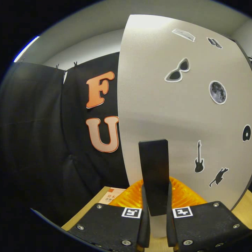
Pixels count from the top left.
Where along the depth axis is the dark upright handle seen at (x=154, y=158), counting from the camera in cm?

11.8

Give the depth of the shoe cabinet door seen at (x=189, y=115) relative to the camera. Measure in cm.

15.6

depth of the small printed card seen at (x=112, y=195)
Measure in cm.

62.3

Pixel (x=155, y=126) vs pixel (x=67, y=154): is the first one farther from the camera? Write 1 for yes and 0 for no.

0

Which one is more in the foreground, pixel (x=130, y=199) or pixel (x=163, y=71)?

pixel (x=130, y=199)

From where this photo was taken, how far away is pixel (x=63, y=135) in cm?

96.1

What's the distance between the shoe cabinet door seen at (x=189, y=115) and the small printed card seen at (x=112, y=195) in cm?

74.5

